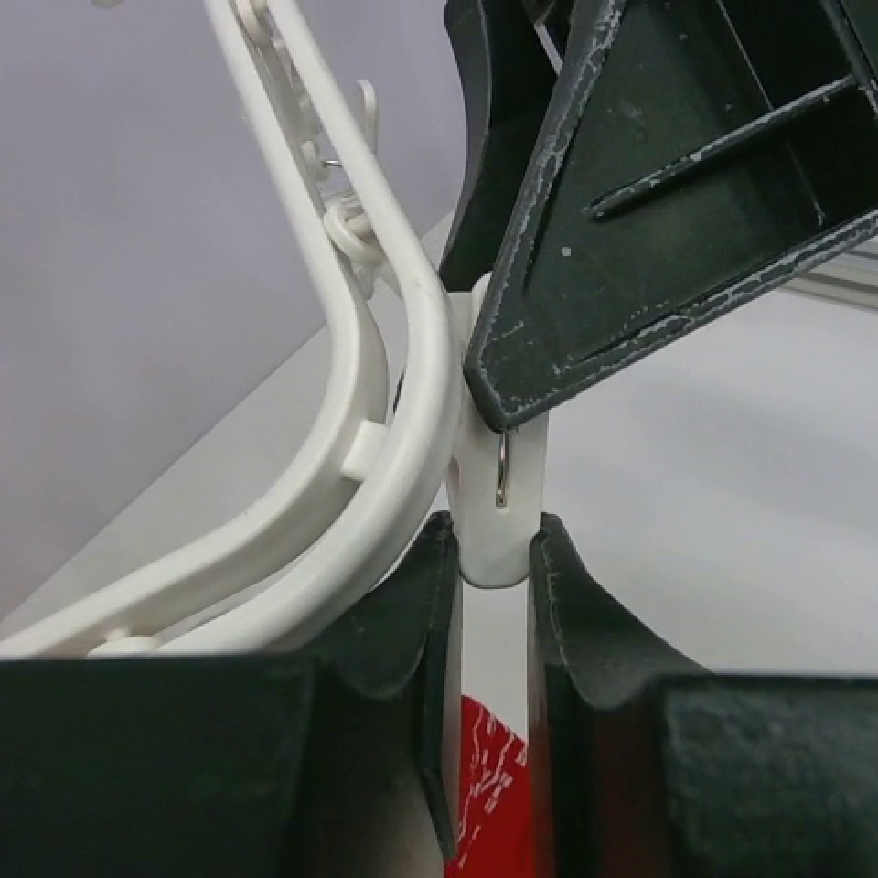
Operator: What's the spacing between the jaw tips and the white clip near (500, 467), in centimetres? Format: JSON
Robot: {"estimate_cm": 3.4}
